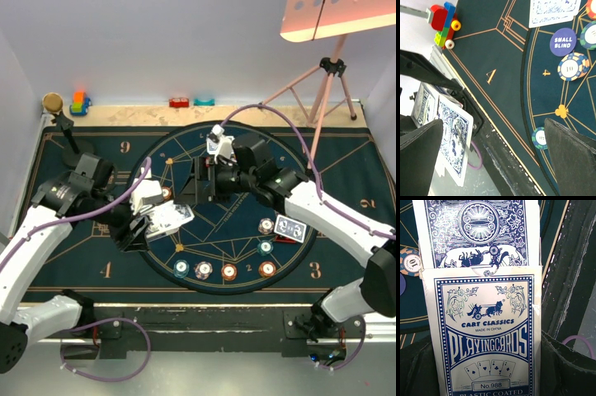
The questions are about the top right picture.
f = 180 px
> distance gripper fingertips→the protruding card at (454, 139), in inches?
1.4in
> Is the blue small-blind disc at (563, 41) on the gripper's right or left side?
Right
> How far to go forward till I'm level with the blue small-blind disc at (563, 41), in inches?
7.7in
